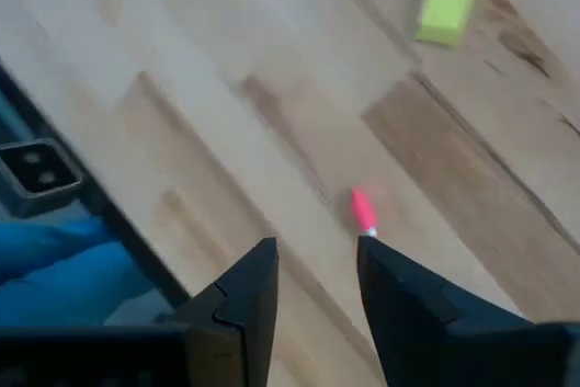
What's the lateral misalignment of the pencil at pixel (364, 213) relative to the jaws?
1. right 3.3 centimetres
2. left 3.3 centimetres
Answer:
1. right 3.3 centimetres
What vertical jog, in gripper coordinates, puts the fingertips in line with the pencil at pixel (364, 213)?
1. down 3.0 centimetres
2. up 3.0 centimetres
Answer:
1. down 3.0 centimetres
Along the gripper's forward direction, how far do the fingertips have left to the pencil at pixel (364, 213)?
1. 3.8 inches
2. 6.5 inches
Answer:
1. 3.8 inches
